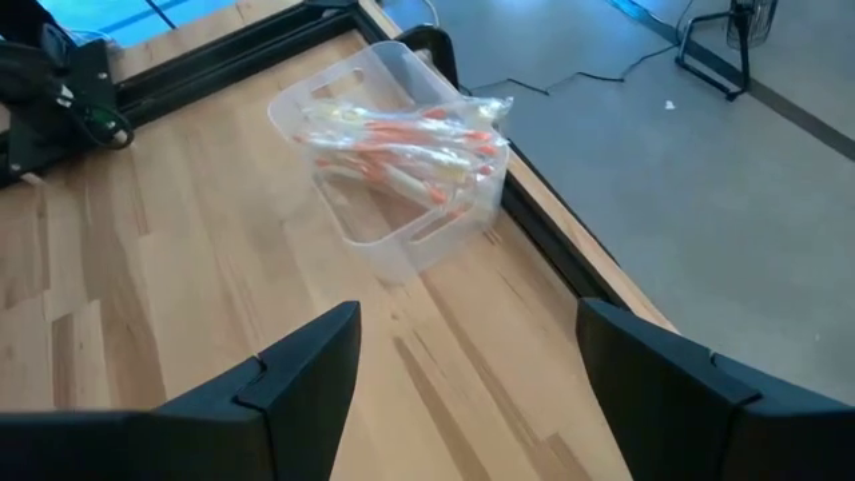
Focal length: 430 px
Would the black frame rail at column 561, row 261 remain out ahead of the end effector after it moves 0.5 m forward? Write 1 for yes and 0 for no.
0
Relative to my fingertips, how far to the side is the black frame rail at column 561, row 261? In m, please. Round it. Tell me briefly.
Probably 0.09 m right.
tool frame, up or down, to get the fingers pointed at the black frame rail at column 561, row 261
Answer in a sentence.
Go down.
